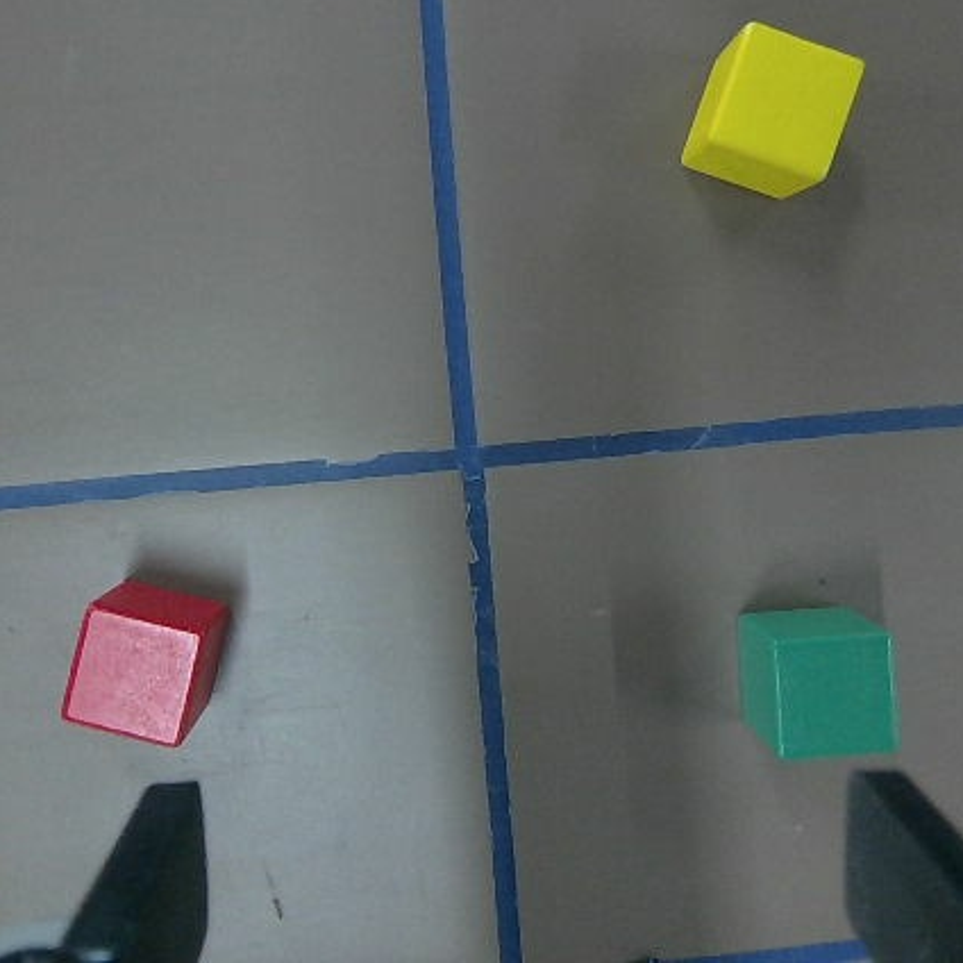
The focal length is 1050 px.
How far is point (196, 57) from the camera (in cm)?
44.8
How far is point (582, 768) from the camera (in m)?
0.464
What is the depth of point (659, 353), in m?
0.457
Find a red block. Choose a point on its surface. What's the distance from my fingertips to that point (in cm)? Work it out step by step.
Where the fingertips would meet: at (517, 799), depth: about 16.0 cm
Red block: at (148, 646), depth: about 40.8 cm
Ahead = object depth - fingertip depth = 40.8 - 16.0 = 24.8 cm
Right of the fingertips: about -12.3 cm
Down from the fingertips: about 2.9 cm
Distance = sqrt(ahead^2 + right^2 + down^2) = sqrt(24.8^2 + (-12.3)^2 + 2.9^2) = 27.8 cm
